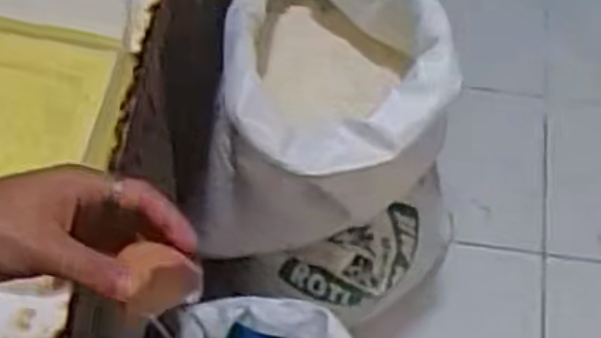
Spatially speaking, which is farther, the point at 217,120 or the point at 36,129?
the point at 217,120

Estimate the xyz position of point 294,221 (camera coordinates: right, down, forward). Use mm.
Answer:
(-8, 64, 1128)

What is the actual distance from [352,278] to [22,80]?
0.624m

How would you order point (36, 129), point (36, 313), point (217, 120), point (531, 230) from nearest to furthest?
point (36, 313)
point (36, 129)
point (217, 120)
point (531, 230)

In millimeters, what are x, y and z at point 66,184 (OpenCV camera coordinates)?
(-118, 8, 468)

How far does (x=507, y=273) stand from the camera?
1.483 m

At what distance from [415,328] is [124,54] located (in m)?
0.859

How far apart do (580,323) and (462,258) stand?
204mm

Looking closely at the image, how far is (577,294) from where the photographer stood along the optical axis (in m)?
1.481

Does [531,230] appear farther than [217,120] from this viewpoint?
Yes

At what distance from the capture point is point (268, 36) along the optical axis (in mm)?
1238

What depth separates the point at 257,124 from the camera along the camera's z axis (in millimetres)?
955

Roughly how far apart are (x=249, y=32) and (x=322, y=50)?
17.3cm

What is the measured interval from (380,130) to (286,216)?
21.4 cm

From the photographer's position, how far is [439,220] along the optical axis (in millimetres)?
1441

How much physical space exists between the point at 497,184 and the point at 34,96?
3.322ft

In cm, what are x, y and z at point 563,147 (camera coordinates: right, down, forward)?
(45.7, -3.7, 161.7)

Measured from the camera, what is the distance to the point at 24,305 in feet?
2.070

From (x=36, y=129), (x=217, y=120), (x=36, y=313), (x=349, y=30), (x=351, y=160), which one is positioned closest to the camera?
(x=36, y=313)

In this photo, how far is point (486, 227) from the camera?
1515 mm

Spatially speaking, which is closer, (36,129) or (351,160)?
(36,129)

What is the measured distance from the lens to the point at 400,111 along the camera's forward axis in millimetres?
960

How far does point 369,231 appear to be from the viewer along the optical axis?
121.4 centimetres
